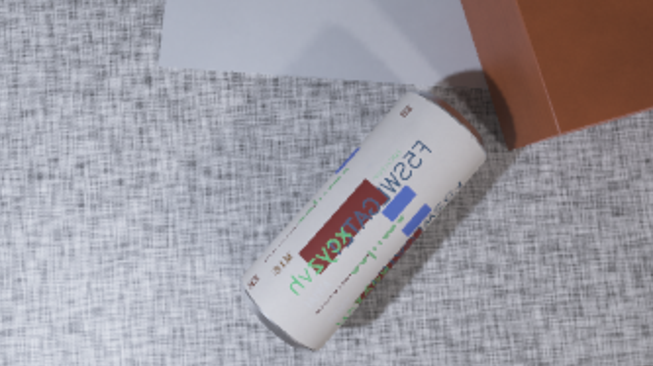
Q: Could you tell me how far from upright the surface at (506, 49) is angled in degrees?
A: 0
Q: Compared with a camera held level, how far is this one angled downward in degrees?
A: 87
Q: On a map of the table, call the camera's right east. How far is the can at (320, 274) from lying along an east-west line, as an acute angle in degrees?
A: 48
